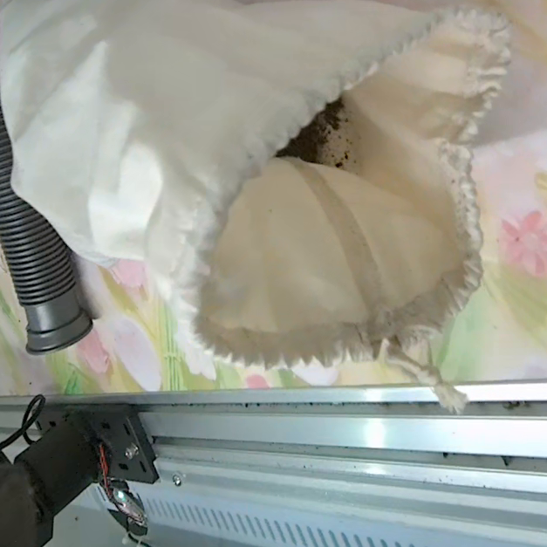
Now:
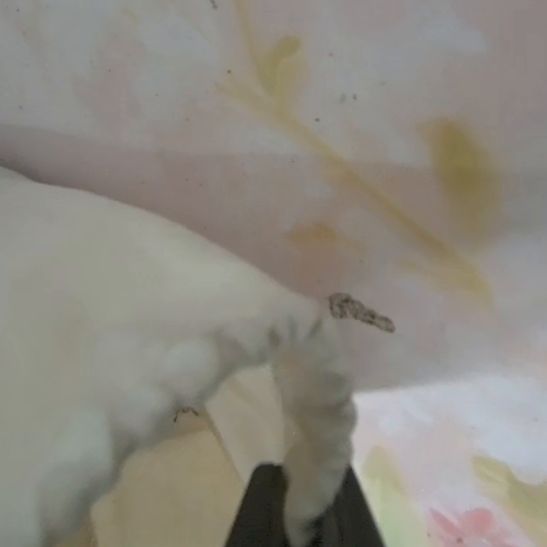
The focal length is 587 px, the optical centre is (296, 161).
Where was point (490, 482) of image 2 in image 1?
[543, 190]
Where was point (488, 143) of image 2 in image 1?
out of view
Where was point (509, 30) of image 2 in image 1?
out of view
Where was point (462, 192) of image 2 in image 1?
out of view
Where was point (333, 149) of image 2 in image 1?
out of view
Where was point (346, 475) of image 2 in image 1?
on the gripper
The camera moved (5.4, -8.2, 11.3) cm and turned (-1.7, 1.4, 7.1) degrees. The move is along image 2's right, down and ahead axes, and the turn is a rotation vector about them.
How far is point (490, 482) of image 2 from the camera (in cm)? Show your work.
Match in image 1: (543, 190)
Lens distortion: small, but non-square pixels can throw off triangulation
Estimated depth: about 14.2 cm
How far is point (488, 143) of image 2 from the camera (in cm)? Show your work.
Match in image 1: out of view, so can't triangulate
Estimated depth: about 10.9 cm
